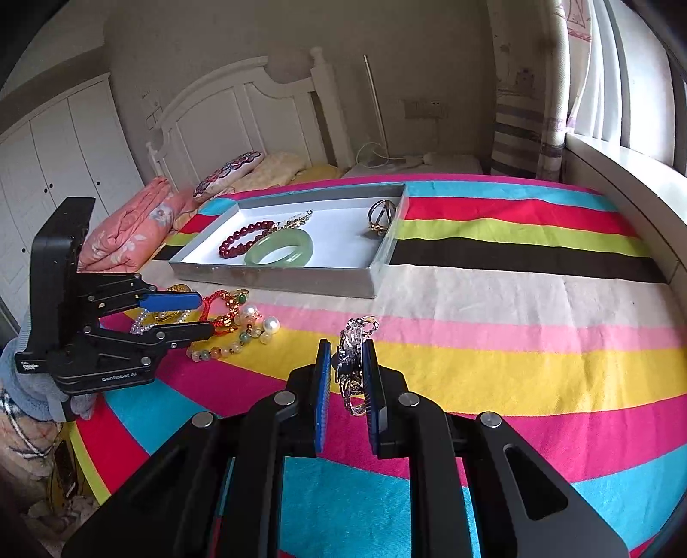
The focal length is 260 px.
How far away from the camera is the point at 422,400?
0.233 feet

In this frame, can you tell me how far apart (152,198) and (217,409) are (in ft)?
4.283

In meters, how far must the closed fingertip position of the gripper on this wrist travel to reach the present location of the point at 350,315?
0.078

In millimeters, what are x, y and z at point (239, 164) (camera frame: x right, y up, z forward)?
(-453, 510, 983)

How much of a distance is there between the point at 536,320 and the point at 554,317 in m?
0.017

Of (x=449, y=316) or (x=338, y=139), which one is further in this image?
(x=338, y=139)

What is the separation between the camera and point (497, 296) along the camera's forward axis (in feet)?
0.601

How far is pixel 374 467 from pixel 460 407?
0.059 meters

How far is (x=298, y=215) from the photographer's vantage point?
0.353 meters

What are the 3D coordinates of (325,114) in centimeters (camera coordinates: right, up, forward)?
(-8.5, 71.4, 95.3)

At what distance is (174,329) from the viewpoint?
0.169m

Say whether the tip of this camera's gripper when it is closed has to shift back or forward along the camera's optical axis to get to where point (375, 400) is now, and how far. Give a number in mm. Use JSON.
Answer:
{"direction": "back", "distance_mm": 55}

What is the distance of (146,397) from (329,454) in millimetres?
185

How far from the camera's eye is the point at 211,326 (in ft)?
0.638

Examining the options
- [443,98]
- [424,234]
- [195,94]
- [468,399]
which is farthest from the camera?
[195,94]

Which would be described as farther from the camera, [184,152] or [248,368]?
[184,152]

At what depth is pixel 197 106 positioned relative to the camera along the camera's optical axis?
1.074 meters

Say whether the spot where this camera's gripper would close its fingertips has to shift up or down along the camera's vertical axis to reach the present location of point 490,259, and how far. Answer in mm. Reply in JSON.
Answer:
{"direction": "up", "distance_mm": 59}

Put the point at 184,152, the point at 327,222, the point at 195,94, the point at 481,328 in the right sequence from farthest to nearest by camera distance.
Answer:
the point at 184,152 → the point at 195,94 → the point at 327,222 → the point at 481,328

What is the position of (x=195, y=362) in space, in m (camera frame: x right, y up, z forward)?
(-0.135, -0.071, 0.202)

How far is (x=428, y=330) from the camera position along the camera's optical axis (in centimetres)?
17.8

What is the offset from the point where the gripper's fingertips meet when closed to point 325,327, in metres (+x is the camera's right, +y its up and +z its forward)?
(-0.016, 0.003, 0.073)

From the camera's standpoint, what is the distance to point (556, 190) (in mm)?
289

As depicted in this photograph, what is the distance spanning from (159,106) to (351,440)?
2125 mm

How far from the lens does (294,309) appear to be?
0.746 ft

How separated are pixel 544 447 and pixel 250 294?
275 millimetres

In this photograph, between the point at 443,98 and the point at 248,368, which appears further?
the point at 443,98
